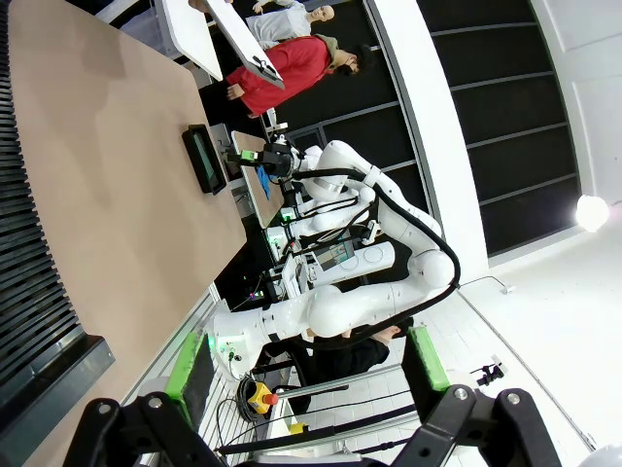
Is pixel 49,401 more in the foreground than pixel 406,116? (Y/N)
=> Y.
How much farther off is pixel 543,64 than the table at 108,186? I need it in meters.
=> Roughly 3.72 m farther from the camera.
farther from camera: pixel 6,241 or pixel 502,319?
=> Pixel 502,319 is further.
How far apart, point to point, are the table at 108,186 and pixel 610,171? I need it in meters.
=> Just about 5.95 m.
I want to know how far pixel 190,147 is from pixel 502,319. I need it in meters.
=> About 4.02 m apart.
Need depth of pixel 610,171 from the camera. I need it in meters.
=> I'd estimate 3.83 m.
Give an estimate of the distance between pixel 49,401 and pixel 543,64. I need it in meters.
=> approx 6.24 m
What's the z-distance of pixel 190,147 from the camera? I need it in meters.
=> The depth is 0.82 m.
